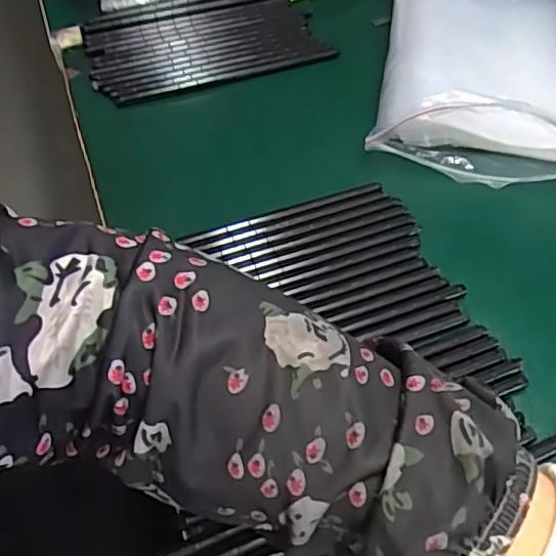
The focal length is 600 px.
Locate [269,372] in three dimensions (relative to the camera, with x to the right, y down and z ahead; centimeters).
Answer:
(-0.3, 3.2, 21.0)

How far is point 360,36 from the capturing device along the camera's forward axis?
49.5 centimetres

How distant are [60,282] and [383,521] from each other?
5.28 inches

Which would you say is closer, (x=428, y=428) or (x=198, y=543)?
(x=428, y=428)

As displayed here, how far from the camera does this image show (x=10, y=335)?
7.55 inches

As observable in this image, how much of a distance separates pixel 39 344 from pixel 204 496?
0.083 metres

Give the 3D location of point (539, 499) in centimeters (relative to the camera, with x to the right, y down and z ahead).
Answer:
(9.2, 7.7, 21.2)

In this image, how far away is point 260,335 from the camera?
21.3 cm

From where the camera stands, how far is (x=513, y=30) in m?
0.439

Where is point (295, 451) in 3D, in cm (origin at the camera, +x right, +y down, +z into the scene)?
(0.6, 5.8, 20.8)

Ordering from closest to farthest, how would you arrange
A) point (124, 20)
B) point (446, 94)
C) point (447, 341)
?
1. point (447, 341)
2. point (446, 94)
3. point (124, 20)

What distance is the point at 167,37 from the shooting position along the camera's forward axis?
488 mm

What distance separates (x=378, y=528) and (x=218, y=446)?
0.060 m

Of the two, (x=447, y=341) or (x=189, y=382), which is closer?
(x=189, y=382)

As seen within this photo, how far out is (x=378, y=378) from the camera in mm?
224

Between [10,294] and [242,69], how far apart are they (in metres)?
0.321

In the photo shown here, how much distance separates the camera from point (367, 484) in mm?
209

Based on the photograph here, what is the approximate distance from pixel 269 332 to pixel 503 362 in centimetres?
14.9

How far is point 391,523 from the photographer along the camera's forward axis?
0.658 ft

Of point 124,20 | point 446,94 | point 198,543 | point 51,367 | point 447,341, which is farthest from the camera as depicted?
point 124,20

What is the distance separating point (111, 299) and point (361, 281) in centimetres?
16.3

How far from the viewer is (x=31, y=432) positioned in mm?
216

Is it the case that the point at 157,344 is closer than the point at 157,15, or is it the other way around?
the point at 157,344
